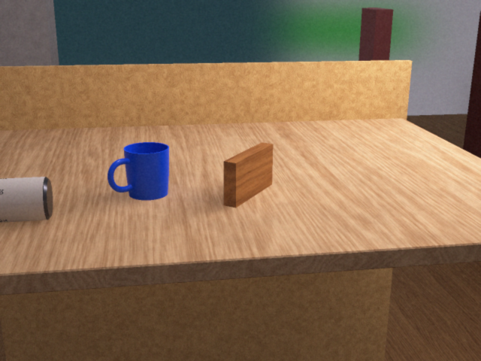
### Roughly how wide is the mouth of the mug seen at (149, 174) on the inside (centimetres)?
7

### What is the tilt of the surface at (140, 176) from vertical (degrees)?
3

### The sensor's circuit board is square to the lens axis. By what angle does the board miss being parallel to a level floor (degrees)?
72

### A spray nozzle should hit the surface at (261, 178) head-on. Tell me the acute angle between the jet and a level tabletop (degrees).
0

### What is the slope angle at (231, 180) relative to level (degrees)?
90

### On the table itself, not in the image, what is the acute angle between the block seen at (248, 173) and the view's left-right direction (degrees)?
62

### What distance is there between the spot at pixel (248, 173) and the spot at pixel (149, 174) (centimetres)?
16

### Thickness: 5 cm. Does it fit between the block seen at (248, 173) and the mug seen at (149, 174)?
yep

